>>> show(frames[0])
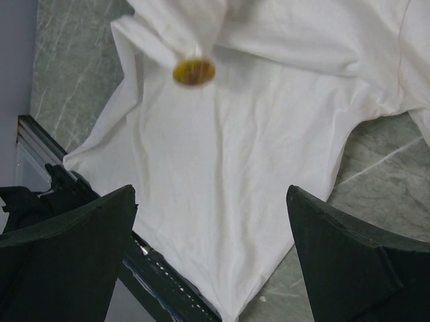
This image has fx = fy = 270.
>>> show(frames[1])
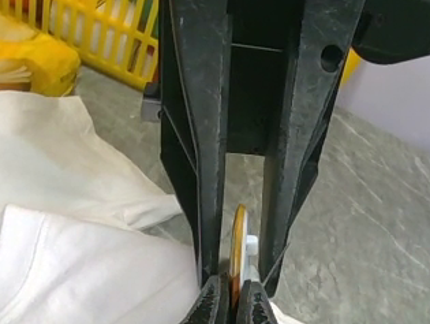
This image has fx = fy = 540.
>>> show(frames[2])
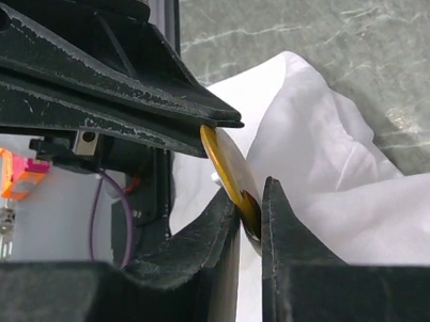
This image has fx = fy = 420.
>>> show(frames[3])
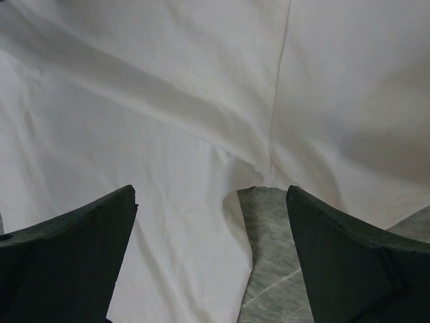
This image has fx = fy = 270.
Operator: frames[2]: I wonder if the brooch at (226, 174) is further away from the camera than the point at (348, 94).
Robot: no
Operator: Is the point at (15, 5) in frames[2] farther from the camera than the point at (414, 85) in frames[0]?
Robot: no
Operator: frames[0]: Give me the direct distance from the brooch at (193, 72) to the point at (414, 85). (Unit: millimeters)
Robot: about 202 mm
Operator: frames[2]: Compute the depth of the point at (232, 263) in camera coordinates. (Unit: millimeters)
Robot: about 89 mm
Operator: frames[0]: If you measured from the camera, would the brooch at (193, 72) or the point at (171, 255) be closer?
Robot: the brooch at (193, 72)
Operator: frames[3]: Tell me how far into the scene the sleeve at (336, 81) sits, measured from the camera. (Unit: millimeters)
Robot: about 169 mm
